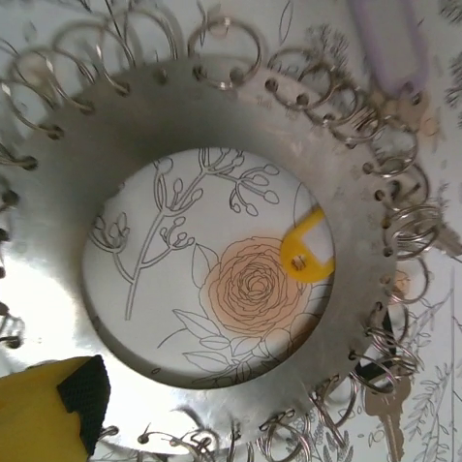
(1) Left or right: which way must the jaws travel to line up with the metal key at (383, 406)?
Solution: Right
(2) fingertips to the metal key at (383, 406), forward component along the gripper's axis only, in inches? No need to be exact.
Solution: Approx. 2 in
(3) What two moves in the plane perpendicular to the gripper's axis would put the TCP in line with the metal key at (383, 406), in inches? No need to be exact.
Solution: 2 in right / 3 in down
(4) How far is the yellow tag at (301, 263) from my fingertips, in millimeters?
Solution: Approx. 56 mm
